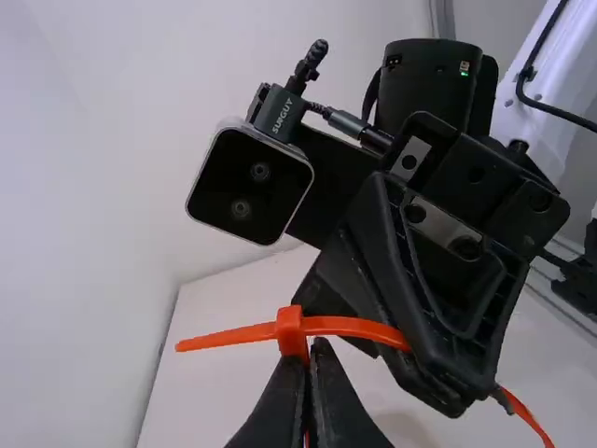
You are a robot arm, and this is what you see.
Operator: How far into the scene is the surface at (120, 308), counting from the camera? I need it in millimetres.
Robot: The surface at (120, 308) sits about 676 mm away.
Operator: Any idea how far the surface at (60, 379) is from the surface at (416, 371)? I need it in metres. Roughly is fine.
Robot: That's roughly 0.56 m.
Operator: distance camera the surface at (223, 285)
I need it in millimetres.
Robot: 913 mm or so.
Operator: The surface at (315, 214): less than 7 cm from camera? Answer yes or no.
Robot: no
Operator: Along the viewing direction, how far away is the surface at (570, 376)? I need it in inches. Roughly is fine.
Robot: 18 in or so.
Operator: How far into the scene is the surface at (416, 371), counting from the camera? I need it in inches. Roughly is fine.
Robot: Depth: 3 in.
